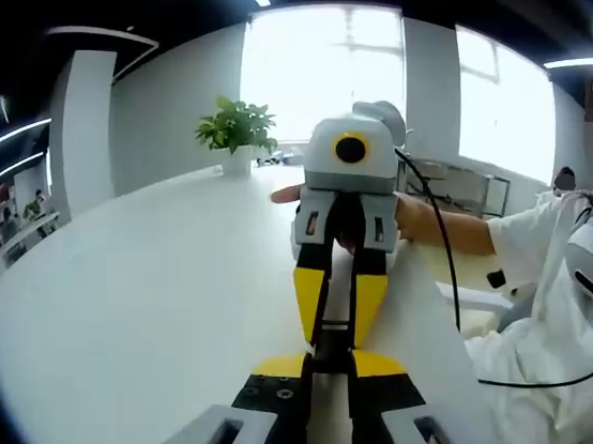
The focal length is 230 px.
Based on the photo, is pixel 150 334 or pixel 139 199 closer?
pixel 150 334

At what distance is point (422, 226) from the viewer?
247mm

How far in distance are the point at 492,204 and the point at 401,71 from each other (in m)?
1.665

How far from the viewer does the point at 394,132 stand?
0.172m

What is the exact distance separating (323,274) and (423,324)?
3.38 inches

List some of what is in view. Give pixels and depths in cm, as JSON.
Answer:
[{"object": "table", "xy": [131, 300], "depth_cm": 17.7}, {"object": "black buckle", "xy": [333, 340], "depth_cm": 12.1}]

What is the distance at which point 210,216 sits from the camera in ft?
1.325

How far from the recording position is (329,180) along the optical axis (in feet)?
0.594

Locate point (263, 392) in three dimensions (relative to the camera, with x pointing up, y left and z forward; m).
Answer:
(-0.062, 0.014, 0.066)

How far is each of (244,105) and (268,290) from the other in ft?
3.180

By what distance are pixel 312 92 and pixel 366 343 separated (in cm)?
230.7

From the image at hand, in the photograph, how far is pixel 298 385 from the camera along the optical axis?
0.230 feet

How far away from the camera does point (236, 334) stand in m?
0.144

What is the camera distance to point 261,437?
4.1cm

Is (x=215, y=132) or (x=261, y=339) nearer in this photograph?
(x=261, y=339)

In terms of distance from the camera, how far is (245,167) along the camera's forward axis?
3.052 ft

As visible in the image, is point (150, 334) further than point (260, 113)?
No

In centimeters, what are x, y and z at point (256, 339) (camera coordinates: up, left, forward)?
(-7.9, 2.9, 13.9)
